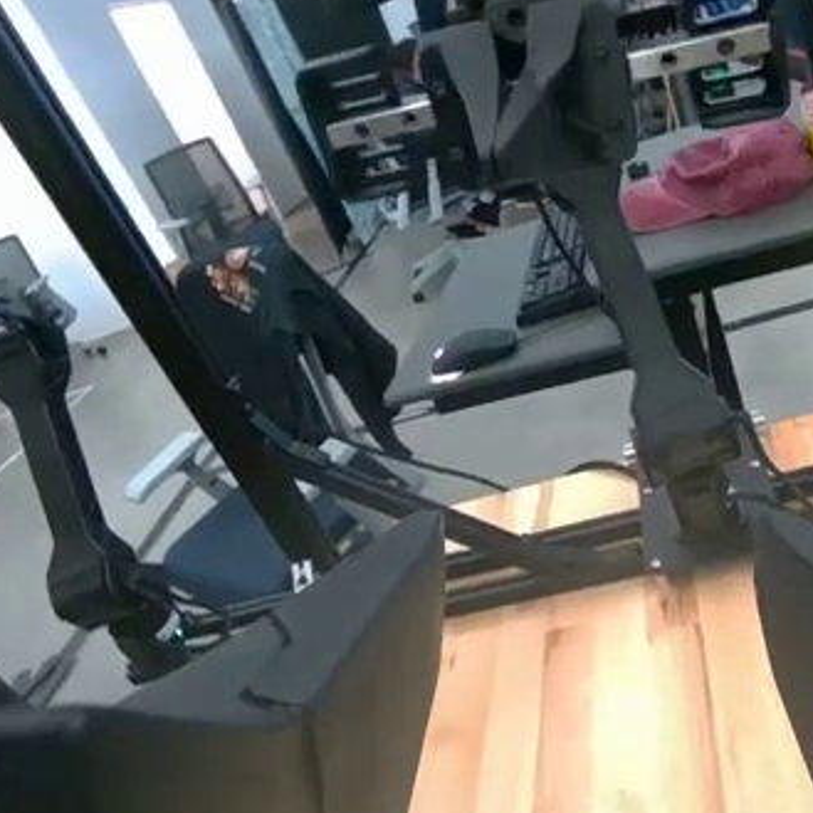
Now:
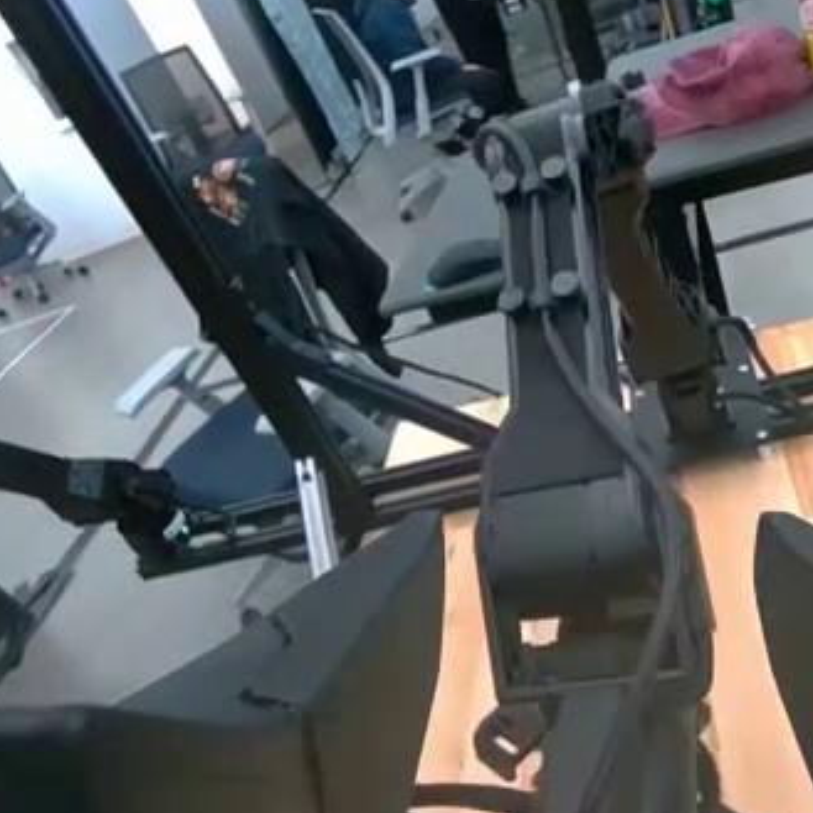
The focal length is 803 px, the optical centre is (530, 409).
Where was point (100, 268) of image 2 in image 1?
[117, 348]
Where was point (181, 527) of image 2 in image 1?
[175, 630]
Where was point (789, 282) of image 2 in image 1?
[800, 364]
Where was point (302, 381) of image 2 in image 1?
[299, 482]
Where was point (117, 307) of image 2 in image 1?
[134, 388]
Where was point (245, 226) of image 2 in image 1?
[256, 312]
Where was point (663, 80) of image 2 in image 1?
[666, 172]
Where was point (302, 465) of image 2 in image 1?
[299, 568]
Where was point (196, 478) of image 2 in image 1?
[199, 566]
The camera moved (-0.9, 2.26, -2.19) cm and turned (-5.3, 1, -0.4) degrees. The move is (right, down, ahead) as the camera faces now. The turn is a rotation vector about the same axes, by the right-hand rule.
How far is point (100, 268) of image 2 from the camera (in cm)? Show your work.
Match in image 1: (117, 348)
Lens distortion: small
Corrected for the turn = (117, 348) rotated by (5.3, -1, 0.4) degrees = (95, 269)
Parallax in x = 95 - 100 = -5 px, too small to triangulate
Depth by eye ≈ 525.1 cm
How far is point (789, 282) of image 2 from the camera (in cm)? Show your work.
Match in image 1: (800, 364)
Lens distortion: small
Corrected for the turn = (800, 364) rotated by (5.3, -1, 0.4) degrees = (788, 291)
Parallax in y = 291 - 282 = 9 px, too small to triangulate
Depth by eye ≈ 250.8 cm
